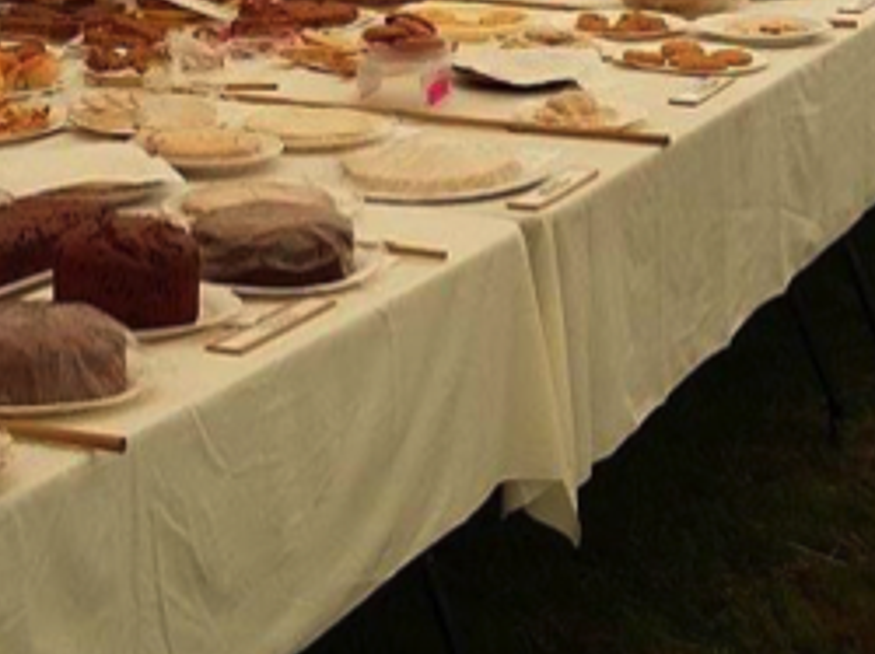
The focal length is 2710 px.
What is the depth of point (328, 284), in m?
2.239
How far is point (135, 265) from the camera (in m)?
2.066
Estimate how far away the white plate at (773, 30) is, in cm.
349.0
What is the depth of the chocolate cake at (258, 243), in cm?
222.5
